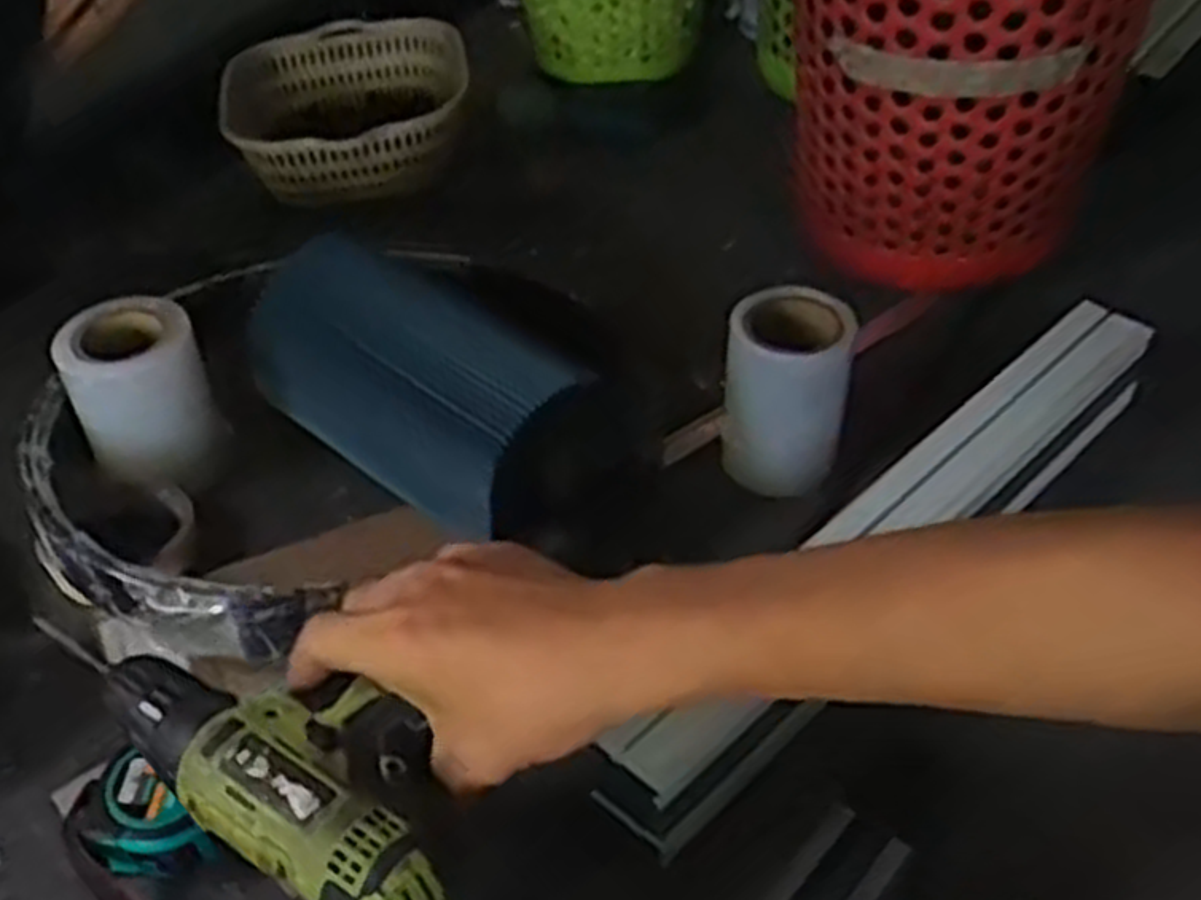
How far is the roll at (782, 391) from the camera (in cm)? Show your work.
Opposite edges: (799, 285), (767, 497)
True span ≈ 12.3 cm
Span in pixels = √((799 − 767)² + (497 − 285)²) = 214 px
Focal length ≈ 1240 px
Distance = focal length × true span ÷ span in pixels = 1240 × 12.3 ÷ 214 = 71.3 cm
